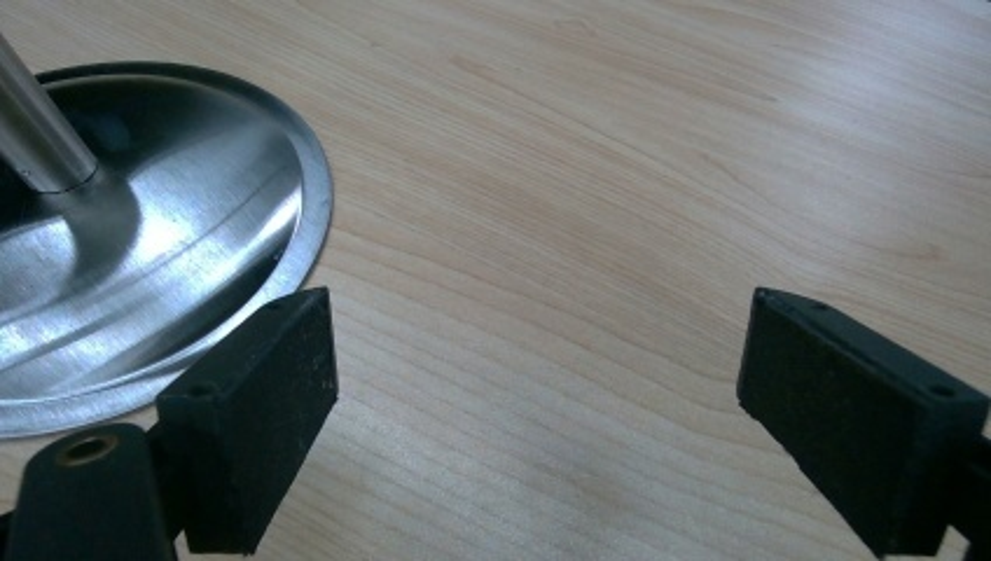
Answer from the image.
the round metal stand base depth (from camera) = 164 mm.
